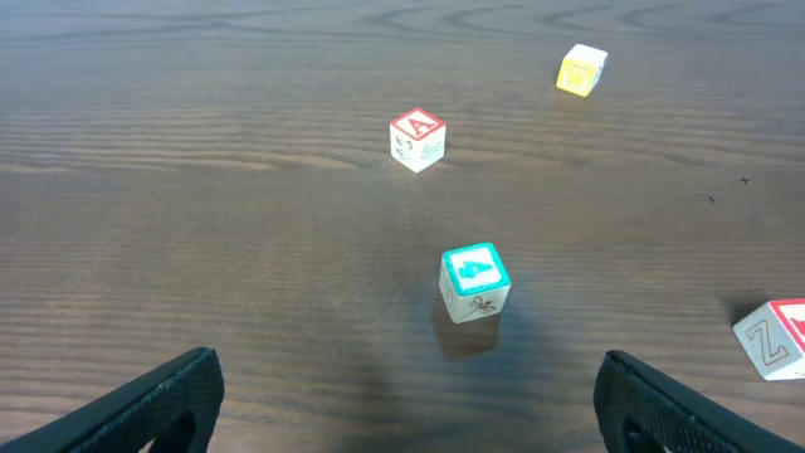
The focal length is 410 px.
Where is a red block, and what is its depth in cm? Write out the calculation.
Position in the image: (774, 339)
Edges: (768, 302), (768, 380)
Apparent span = 380 - 302 = 78 px
Actual span ≈ 4.0 cm
Distance from the camera = focal length × actual span / apparent span = 410 × 4.0 / 78 = 21.0 cm
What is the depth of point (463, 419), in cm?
19.8
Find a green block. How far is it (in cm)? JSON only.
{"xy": [474, 282], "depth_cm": 21.1}
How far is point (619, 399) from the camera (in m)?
0.086
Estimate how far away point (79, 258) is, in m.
0.261
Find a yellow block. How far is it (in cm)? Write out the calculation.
Position in the image: (581, 69)
Edges: (561, 63), (600, 76)
Apparent span = √((600 - 561)² + (76 - 63)²) = 41 px
Actual span ≈ 3.5 cm
Distance from the camera = focal length × actual span / apparent span = 410 × 3.5 / 41 = 35.0 cm
